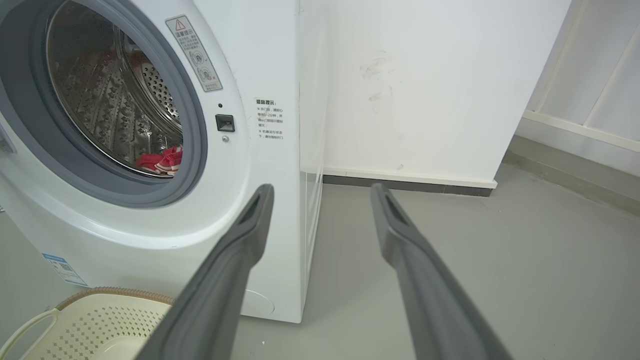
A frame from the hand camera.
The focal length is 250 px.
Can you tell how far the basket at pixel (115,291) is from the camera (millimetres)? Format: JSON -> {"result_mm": 467}
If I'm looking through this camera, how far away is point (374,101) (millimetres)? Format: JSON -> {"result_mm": 858}
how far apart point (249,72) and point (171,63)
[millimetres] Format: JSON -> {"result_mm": 104}
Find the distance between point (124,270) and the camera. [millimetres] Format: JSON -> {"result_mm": 512}
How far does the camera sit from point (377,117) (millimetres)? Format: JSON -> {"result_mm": 884}
